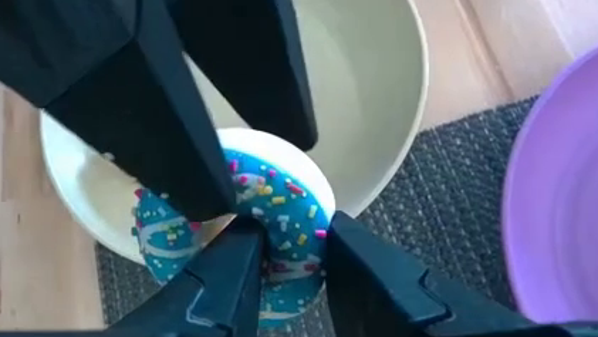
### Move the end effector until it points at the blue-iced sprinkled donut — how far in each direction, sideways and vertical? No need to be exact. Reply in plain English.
5 mm to the left and 16 mm up in the gripper's own frame.

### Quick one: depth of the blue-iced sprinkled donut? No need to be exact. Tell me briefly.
94 mm or so.

